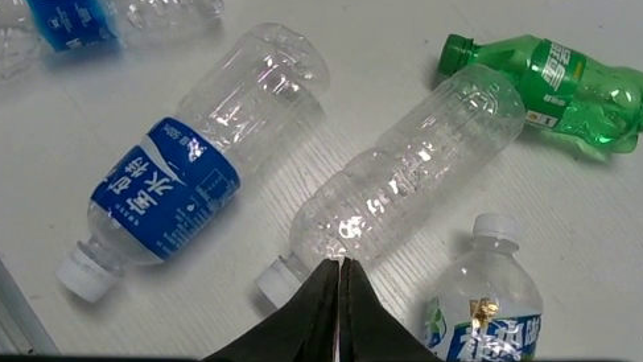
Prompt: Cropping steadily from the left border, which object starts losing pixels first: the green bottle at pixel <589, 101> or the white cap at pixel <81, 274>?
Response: the white cap

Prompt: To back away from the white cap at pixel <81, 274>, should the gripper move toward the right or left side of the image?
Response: right

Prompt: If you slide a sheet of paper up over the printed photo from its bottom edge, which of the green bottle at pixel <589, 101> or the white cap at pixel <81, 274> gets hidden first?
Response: the white cap

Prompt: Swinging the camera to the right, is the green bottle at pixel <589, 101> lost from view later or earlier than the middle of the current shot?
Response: later

